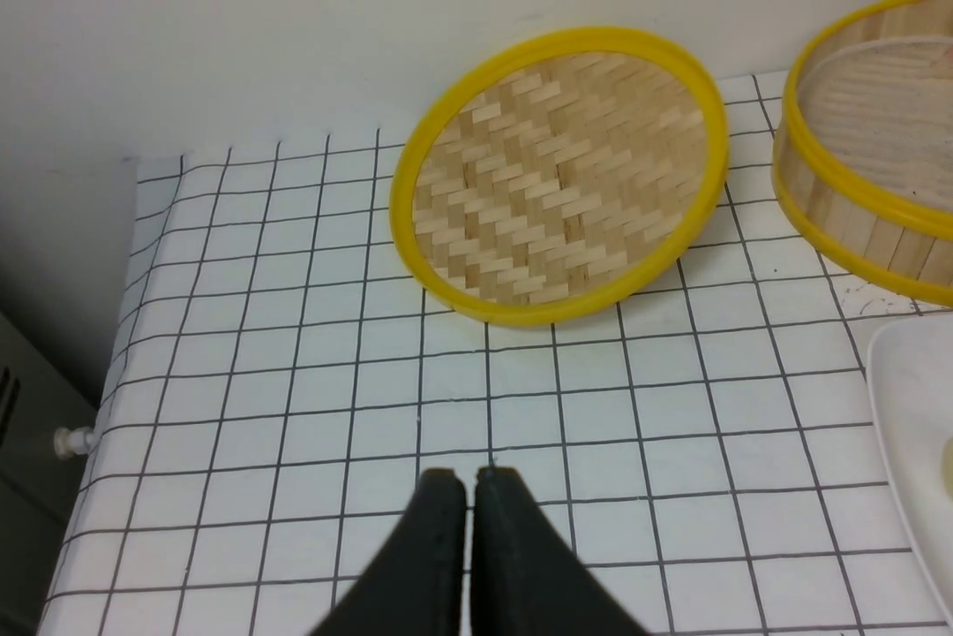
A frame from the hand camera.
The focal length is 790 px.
Set the gripper width for the lid at (559, 175): how wide is it, in millimetres? Number only.
260
what is distance between the plate at (940, 356) and the lid at (559, 175)
(in millimetres) Number only.
290
